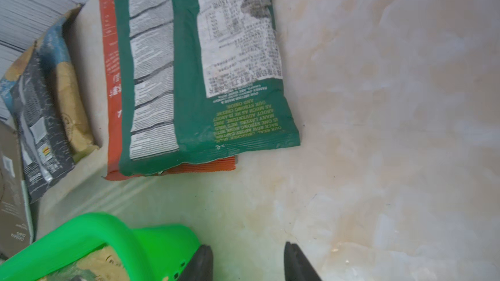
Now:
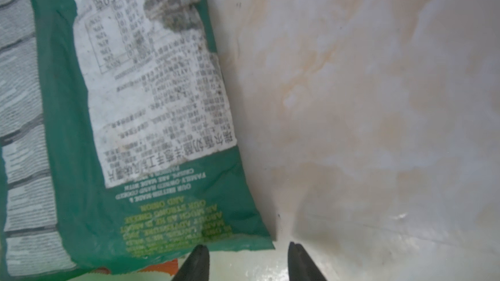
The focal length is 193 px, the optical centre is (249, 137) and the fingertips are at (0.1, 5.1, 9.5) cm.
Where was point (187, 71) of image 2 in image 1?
[261, 36]
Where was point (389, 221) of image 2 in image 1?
[369, 120]
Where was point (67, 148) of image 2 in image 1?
[184, 78]
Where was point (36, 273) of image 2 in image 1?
[150, 154]
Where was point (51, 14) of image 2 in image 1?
[184, 11]
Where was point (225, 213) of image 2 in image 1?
[275, 111]
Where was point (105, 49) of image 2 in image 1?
[214, 27]
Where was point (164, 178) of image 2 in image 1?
[243, 90]
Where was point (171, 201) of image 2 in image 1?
[246, 102]
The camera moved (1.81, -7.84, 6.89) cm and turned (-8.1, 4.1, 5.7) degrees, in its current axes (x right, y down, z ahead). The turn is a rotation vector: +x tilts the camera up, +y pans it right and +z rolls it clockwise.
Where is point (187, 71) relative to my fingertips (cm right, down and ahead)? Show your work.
Match in image 1: (261, 36)
Lens distortion: small, but non-square pixels can throw off triangulation
Depth by eye ≈ 9.1 cm
Right of the camera ≈ -2.9 cm
Down from the camera ≈ -2.9 cm
From the fingertips = (right, down, depth) - fingertips = (-2.9, -2.9, 9.1) - (0.1, 5.1, 9.5) = (-3.0, -8.0, -0.4) cm
Between the fingers? no
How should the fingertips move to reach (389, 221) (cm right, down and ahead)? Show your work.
Match in image 1: (369, 120)
Lens distortion: small
Without the rotation = (369, 120) rotated by (8.1, -4.1, -5.7) degrees = (350, 82)
Parallax in y = 82 - 221 = -139 px
Pixels from centre = 82 - 137 = -55 px
Depth = (focal length × move down - pixels from centre × move ahead) / parallax = (193 × (-7.84) - (-55) × 6.89) / (-139) = (-1513.12 - (-378.95)) / (-139) = -1134.17 / (-139) = 8.2 cm
Right of the camera ≈ 6.0 cm
Down from the camera ≈ 3.3 cm
From the fingertips = (right, down, depth) - fingertips = (6.0, 3.3, 8.2) - (0.1, 5.1, 9.5) = (5.9, -1.8, -1.3) cm
Between the fingers? no
